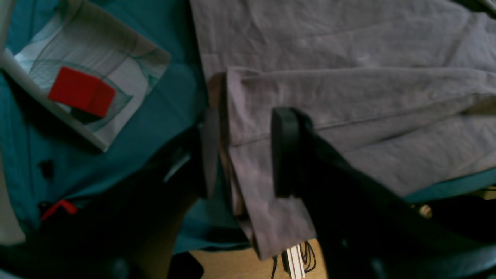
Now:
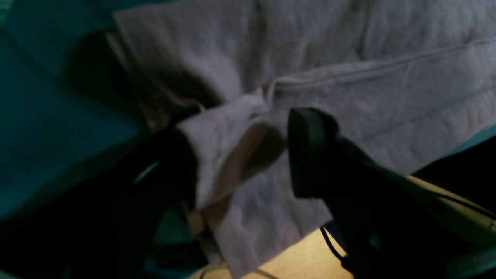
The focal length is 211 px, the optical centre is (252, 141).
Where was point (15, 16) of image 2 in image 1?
[169, 87]
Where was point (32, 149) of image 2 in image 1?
[157, 148]
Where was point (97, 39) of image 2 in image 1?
[201, 97]
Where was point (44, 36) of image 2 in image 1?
[179, 95]
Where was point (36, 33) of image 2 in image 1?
[176, 94]
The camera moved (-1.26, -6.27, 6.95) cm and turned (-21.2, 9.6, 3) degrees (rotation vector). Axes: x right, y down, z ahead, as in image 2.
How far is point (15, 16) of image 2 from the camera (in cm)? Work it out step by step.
Same point in image 1: (169, 87)
Lens distortion: too large to triangulate
Depth by eye ≈ 9.0 cm
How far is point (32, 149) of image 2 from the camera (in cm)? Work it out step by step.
Same point in image 1: (157, 148)
Lens distortion: small
Corrected for the turn = (157, 148) rotated by (21.2, -9.6, -3) degrees = (101, 71)
Parallax in y = 71 - 149 = -78 px
Pixels from centre = 71 - 141 = -70 px
Depth = (focal length · move down - pixels from centre · move ahead) / parallax = (211 · (-6.27) - (-70) · 6.95) / (-78) = (-1322.97 - (-486.5)) / (-78) = -836.47 / (-78) = 10.7 cm
